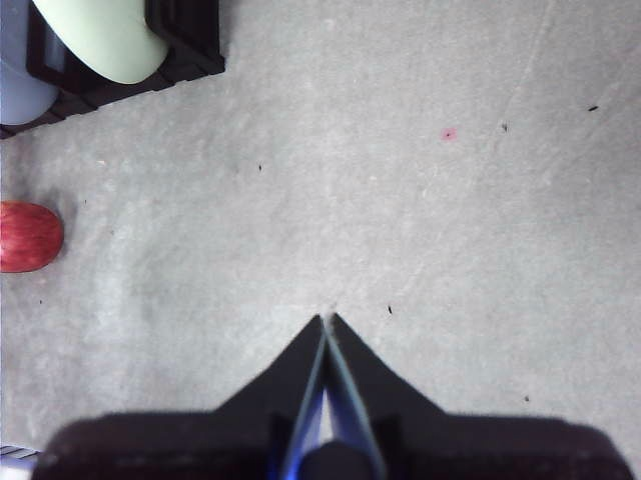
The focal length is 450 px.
Tell me the distance between the camera and the apple.
(a) 70.6 centimetres
(b) 44.3 centimetres
-> (b)
Which side of the fingers is the apple on, and how far over?
(a) 29.0 centimetres left
(b) 29.0 centimetres right
-> (a)
